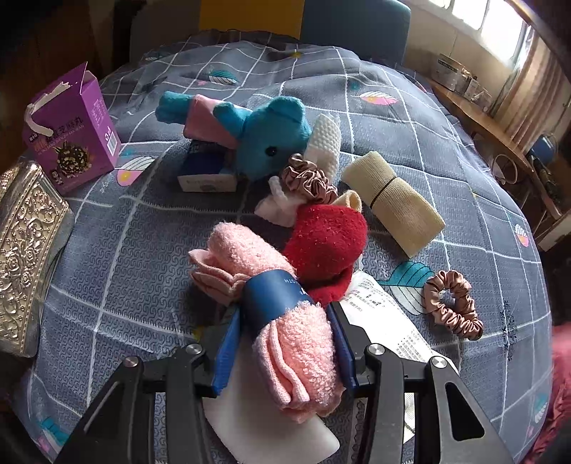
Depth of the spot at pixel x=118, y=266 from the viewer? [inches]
About 5.9 inches.
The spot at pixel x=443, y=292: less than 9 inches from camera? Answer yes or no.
Yes.
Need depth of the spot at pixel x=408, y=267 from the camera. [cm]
Around 17.4 centimetres.
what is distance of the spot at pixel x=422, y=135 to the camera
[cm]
25.7 centimetres.
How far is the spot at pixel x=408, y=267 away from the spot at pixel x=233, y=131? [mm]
Approximately 190 millimetres.
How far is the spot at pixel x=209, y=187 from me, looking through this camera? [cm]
The spot at pixel x=209, y=187 sits about 18.6 centimetres away.
